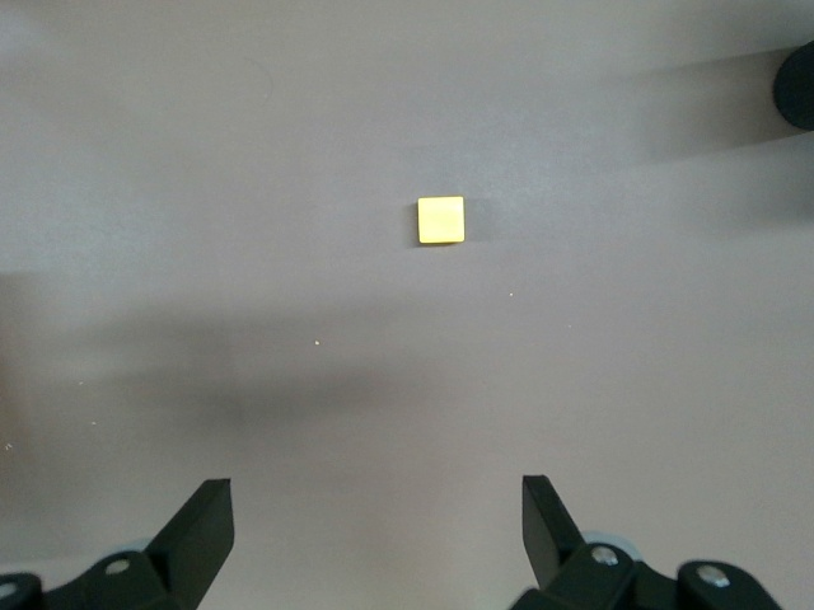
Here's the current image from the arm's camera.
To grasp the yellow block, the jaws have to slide right.
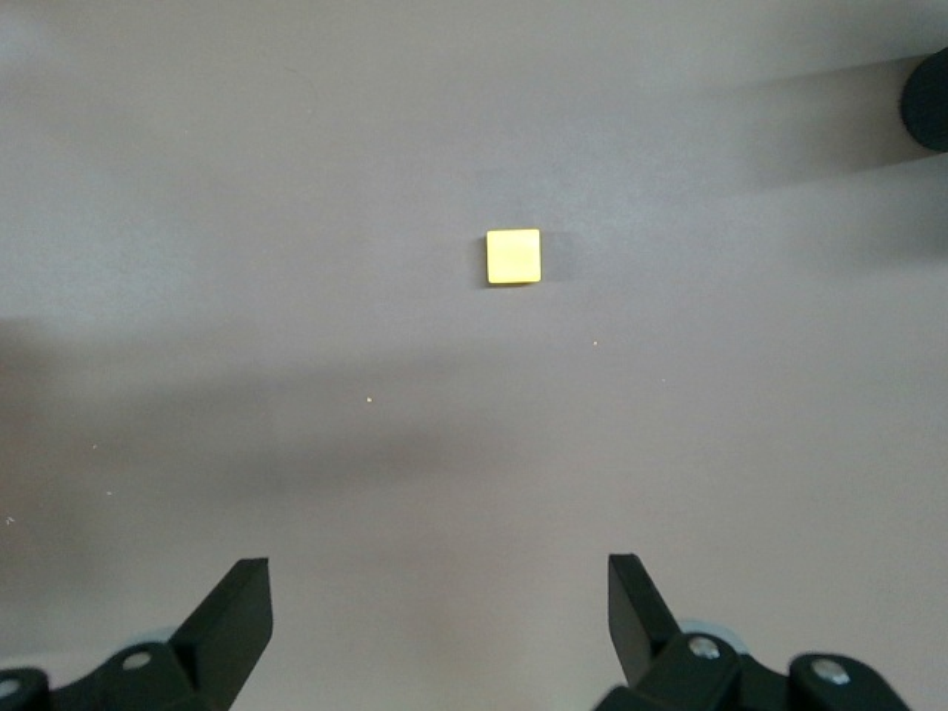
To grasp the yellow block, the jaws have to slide right.
